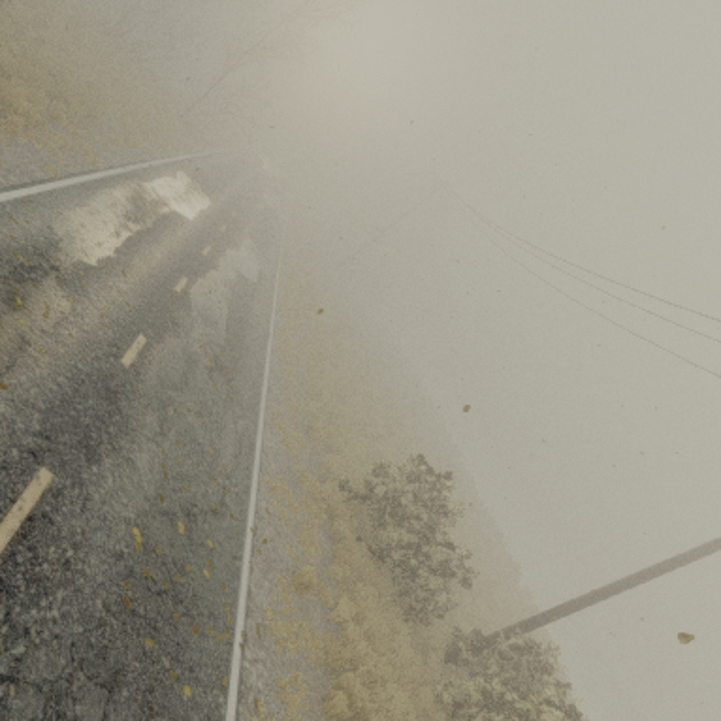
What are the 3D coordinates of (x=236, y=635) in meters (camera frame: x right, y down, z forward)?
(-1.80, 3.86, 8.52)

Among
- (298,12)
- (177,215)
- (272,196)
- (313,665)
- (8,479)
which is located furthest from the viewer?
(272,196)

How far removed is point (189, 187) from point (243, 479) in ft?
54.3

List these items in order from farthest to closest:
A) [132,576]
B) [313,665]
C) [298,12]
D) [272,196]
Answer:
[272,196]
[298,12]
[313,665]
[132,576]

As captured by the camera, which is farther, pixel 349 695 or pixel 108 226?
pixel 108 226

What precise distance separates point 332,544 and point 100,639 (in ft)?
27.5

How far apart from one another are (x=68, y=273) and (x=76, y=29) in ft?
66.5

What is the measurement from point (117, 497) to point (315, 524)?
691 cm

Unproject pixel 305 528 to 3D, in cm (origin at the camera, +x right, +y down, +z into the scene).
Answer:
(-127, 365, 1332)

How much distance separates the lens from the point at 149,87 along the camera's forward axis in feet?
105

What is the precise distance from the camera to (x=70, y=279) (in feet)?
34.0

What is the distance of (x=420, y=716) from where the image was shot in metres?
12.3

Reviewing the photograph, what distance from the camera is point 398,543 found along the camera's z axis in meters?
15.9

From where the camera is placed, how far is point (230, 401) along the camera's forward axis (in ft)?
44.5

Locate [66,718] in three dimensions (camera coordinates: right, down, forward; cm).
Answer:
(-268, 324, 530)

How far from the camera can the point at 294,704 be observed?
29.0ft

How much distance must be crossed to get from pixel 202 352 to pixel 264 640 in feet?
22.0

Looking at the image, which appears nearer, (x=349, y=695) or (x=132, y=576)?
(x=132, y=576)

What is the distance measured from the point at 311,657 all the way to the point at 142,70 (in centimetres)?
3426

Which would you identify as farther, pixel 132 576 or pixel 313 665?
pixel 313 665

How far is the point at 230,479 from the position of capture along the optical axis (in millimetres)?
11229
